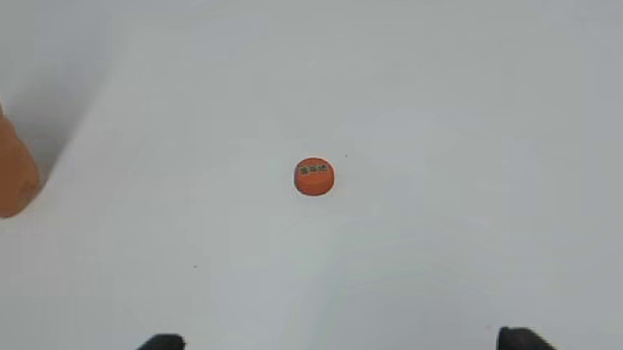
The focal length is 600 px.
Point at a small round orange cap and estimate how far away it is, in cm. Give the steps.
Position in the image: (313, 178)
Opposite edges: (295, 176), (334, 176)
Apparent size = 334 - 295 = 39 px
Real size ≈ 2.9 cm
Depth = focal length * real size / apparent size = 600 * 2.9 / 39 = 44.6 cm
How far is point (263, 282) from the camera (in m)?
0.39
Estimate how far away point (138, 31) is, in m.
0.54
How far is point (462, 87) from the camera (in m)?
0.52
